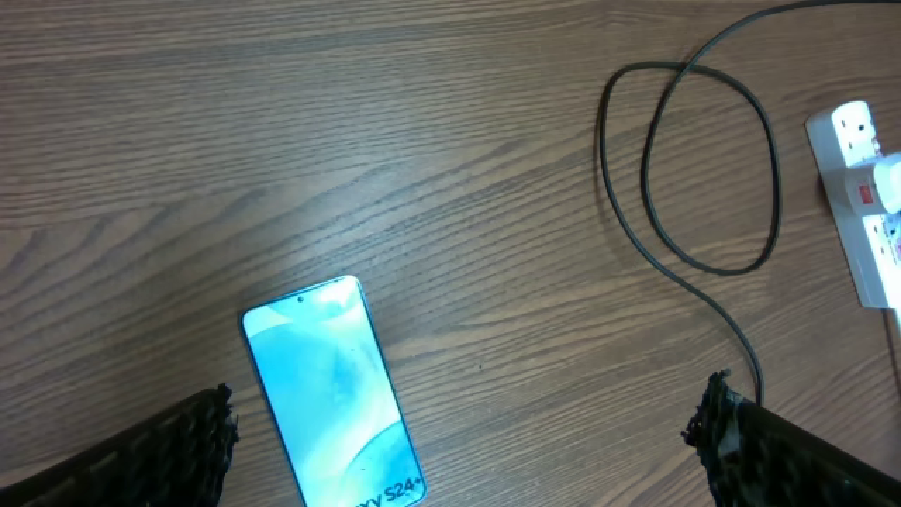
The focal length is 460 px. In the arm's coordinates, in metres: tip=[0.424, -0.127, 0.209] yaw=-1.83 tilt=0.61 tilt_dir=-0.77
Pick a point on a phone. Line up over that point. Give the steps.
Phone: pixel (307, 330)
Spot straight below the gripper: (342, 326)
Error right in the image ≈ -0.021 m
Error up in the image ≈ -0.002 m
Image right, in the arm's axes = (cos(yaw), sin(yaw)) = (cos(-1.83), sin(-1.83)) = (-0.256, -0.967)
Image up, in the arm's axes = (-sin(yaw), cos(yaw)) = (0.967, -0.256)
Move = error right × image right + error up × image up = -0.021 × (-0.256, -0.967) + (-0.002) × (0.967, -0.256) = (0.003, 0.021) m
New position = tip + move = (0.424, -0.127) + (0.003, 0.021) = (0.427, -0.106) m
Length of the move = √(0.003² + 0.021²) = 0.021 m
Lined up before the move (within 0.02 m)? 0.021 ≥ 0.02, so no
